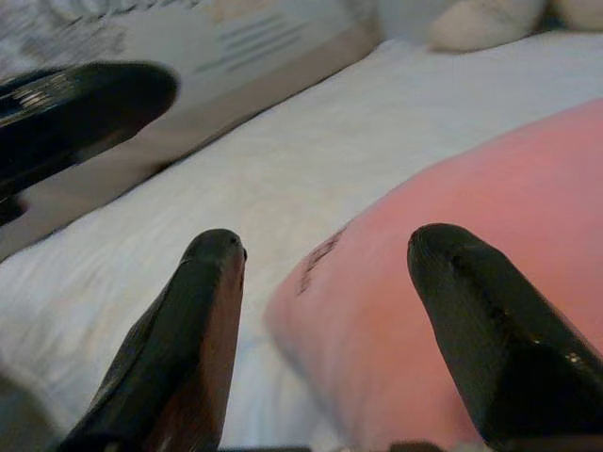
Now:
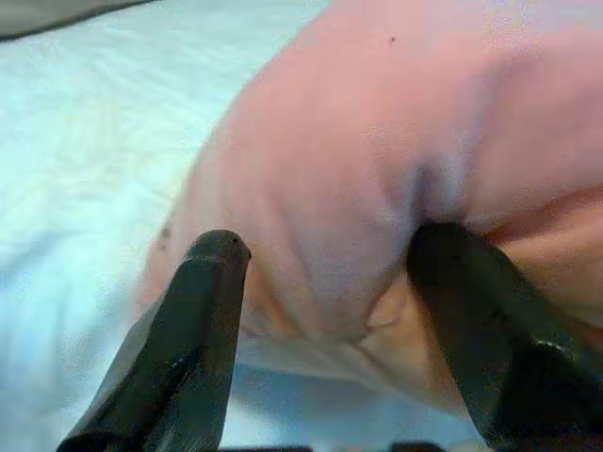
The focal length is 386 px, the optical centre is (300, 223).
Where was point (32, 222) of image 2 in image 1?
hidden
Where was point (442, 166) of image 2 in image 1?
out of view
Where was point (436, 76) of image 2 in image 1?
out of view
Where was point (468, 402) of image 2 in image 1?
on the gripper
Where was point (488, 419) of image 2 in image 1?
on the gripper
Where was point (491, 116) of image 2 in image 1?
out of view
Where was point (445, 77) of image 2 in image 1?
out of view
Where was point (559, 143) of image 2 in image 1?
out of view
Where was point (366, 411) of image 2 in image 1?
out of view
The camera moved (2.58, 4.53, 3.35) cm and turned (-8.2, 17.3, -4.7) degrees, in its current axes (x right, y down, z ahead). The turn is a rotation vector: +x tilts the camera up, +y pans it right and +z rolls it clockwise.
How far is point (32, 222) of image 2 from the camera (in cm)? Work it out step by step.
In image 1: hidden, so can't triangulate
Depth by eye ≈ 28.5 cm
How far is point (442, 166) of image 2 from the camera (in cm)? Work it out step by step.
In image 1: out of view, so can't triangulate
Depth by eye ≈ 7.7 cm
